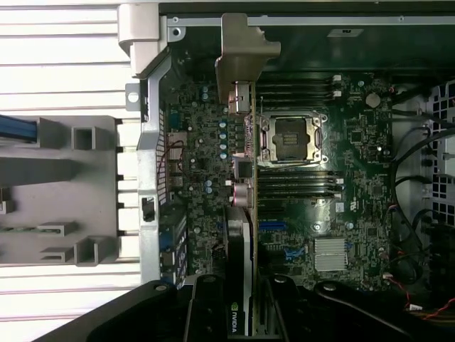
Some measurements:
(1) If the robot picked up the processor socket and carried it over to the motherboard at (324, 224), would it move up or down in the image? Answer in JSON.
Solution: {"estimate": "down"}
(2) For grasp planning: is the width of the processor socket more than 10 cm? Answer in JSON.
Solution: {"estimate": false}
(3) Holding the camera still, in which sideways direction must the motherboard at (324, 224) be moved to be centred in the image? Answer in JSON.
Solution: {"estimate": "left"}
